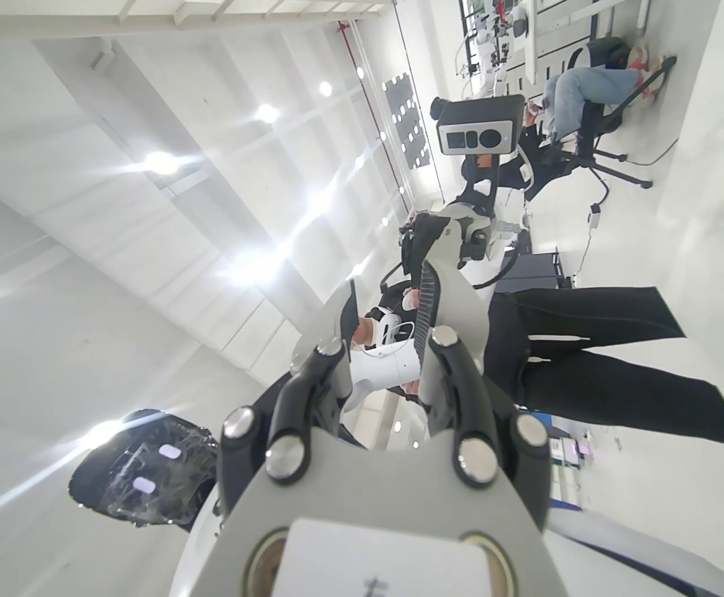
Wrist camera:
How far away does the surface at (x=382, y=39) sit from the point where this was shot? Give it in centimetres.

525 cm

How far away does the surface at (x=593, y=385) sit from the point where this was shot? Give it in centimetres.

59 cm

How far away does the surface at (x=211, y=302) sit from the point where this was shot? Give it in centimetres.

333 cm

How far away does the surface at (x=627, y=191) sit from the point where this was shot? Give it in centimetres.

195 cm

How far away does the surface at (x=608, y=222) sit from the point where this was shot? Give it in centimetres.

230 cm

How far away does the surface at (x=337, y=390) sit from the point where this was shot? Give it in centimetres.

8 cm

